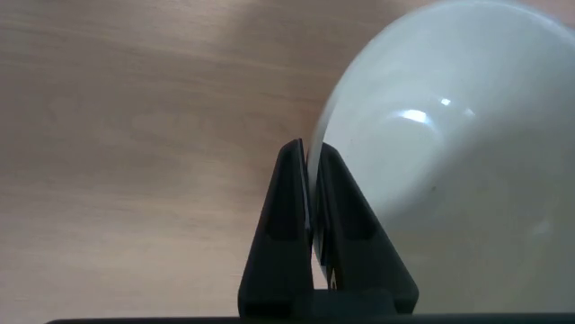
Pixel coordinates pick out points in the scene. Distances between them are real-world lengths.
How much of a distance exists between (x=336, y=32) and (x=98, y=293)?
205mm

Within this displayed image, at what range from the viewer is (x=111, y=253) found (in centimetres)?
16.1

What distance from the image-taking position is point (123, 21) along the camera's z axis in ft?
0.52

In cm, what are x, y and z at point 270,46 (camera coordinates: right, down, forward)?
(-1.0, -7.1, 17.3)

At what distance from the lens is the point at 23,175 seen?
15.2cm

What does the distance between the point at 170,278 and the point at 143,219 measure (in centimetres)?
3.7

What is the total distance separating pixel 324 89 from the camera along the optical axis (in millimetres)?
180

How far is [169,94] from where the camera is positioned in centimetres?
16.4

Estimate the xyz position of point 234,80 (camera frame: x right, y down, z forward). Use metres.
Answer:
(-0.031, -0.050, 0.170)

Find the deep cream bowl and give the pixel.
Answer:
[449, 135]

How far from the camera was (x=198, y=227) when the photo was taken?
16.9 cm

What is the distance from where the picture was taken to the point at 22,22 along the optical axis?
0.493ft

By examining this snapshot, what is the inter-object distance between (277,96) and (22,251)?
0.531ft

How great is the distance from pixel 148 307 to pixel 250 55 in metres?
0.16

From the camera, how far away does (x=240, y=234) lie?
173mm
